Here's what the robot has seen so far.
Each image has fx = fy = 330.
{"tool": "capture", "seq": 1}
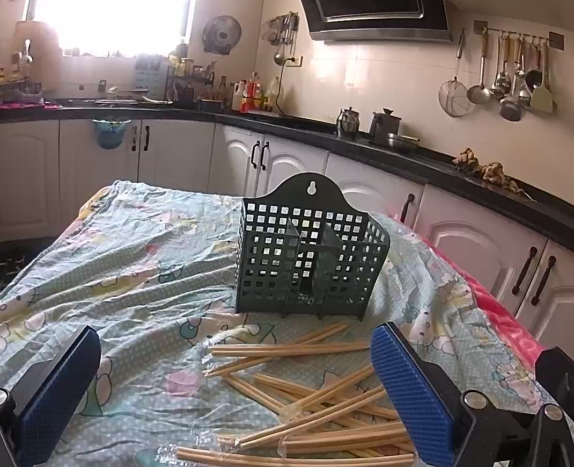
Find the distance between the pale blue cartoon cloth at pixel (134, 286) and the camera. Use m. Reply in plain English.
The camera is separated from the pale blue cartoon cloth at pixel (134, 286) by 0.39 m.
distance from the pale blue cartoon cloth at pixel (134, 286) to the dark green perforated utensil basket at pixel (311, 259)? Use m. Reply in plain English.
The direct distance between the pale blue cartoon cloth at pixel (134, 286) and the dark green perforated utensil basket at pixel (311, 259) works out to 0.23 m.
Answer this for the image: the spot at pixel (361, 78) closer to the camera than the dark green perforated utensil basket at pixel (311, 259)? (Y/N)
N.
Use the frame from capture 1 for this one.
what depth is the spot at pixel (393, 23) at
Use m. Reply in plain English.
The image puts the spot at pixel (393, 23) at a depth of 1.30 m.
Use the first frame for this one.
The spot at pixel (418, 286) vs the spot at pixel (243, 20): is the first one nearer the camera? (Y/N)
Y.
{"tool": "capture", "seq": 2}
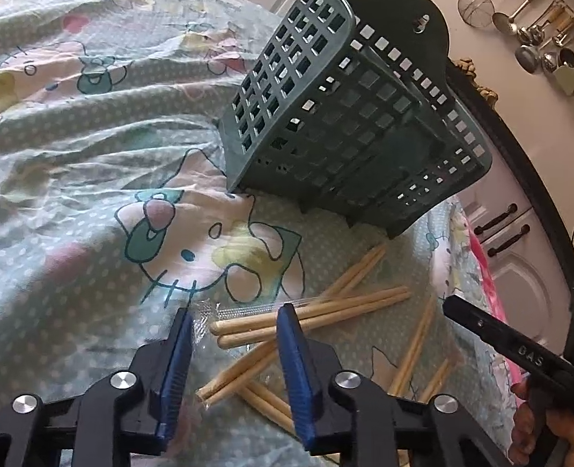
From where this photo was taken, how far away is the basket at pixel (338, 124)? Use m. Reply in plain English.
From the viewpoint of this photo, the basket at pixel (338, 124) is 0.17 m away.
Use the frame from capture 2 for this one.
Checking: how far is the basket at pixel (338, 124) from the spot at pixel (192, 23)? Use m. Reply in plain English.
The vector from the basket at pixel (338, 124) to the spot at pixel (192, 23) has a length of 0.24 m.
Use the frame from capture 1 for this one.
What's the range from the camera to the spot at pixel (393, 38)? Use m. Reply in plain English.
The distance between the camera and the spot at pixel (393, 38) comes out to 1.36 m.
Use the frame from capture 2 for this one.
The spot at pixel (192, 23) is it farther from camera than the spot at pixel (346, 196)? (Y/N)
Y.
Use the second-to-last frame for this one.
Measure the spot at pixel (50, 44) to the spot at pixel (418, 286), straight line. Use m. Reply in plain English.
The distance separating the spot at pixel (50, 44) and the spot at pixel (418, 286) is roughly 2.14 m.
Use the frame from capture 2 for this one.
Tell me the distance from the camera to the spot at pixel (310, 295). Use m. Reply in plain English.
The distance between the lens and the spot at pixel (310, 295) is 0.18 m.
